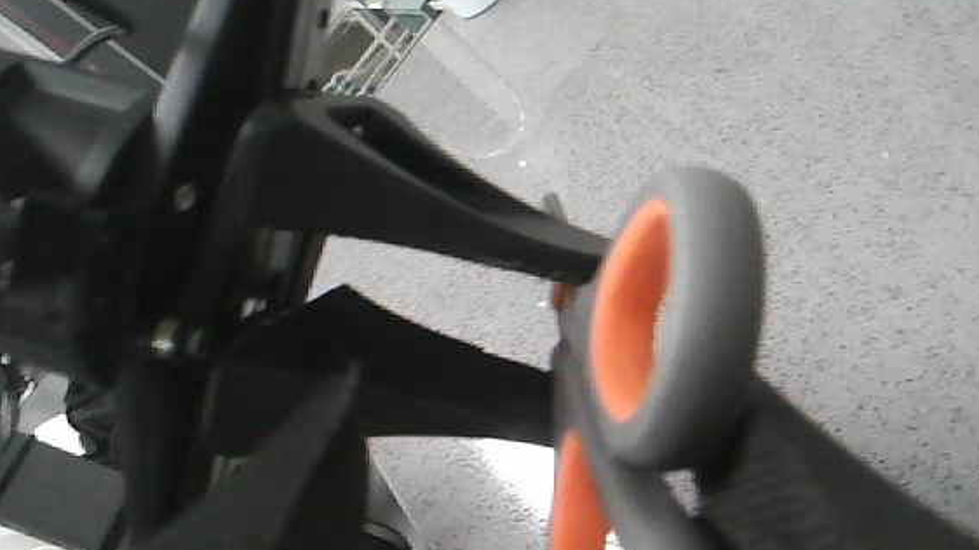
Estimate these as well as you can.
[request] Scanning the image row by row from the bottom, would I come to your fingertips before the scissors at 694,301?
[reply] Yes
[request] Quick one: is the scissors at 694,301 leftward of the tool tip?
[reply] No
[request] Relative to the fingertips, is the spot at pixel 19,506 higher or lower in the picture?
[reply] Lower
